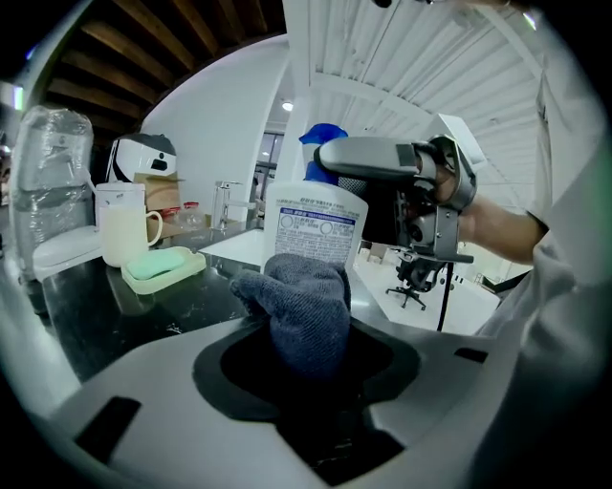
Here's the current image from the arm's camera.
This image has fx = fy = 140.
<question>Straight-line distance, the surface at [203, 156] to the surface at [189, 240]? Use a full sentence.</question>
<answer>The vector from the surface at [203, 156] to the surface at [189, 240] has a length of 116.7 cm.</answer>
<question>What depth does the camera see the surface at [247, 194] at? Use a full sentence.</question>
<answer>The z-distance from the camera to the surface at [247, 194] is 114.4 cm.</answer>
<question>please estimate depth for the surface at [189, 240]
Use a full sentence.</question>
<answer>The camera sees the surface at [189, 240] at a depth of 32.1 cm.</answer>
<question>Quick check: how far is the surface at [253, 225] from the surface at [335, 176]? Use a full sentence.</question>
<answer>A straight line from the surface at [253, 225] to the surface at [335, 176] would be 65.5 cm long.</answer>
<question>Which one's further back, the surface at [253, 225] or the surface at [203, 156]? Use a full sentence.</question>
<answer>Ranking the surface at [253, 225] and the surface at [203, 156] by depth, the farther comes out as the surface at [203, 156].</answer>
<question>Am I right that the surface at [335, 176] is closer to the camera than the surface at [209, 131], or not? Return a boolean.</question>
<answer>True</answer>
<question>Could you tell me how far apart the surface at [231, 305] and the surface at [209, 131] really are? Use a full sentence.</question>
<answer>Taking depth into account, the surface at [231, 305] and the surface at [209, 131] are 151.8 cm apart.</answer>
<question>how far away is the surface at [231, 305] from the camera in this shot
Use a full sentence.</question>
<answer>The camera is separated from the surface at [231, 305] by 15.8 cm.</answer>
